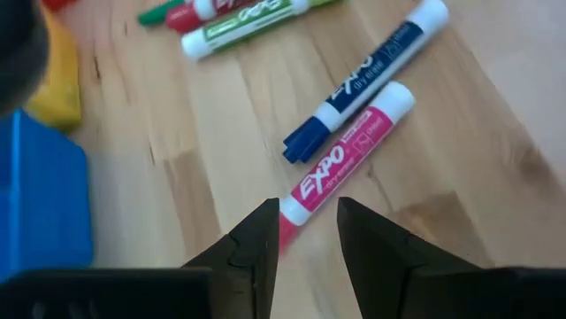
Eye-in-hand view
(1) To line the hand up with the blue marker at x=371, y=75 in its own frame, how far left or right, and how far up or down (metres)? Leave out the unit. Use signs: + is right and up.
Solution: 0.037, 0.046
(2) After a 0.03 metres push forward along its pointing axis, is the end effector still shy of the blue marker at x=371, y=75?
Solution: Yes
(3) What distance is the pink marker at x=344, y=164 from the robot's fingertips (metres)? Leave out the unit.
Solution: 0.049
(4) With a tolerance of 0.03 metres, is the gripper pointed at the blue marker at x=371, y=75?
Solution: No
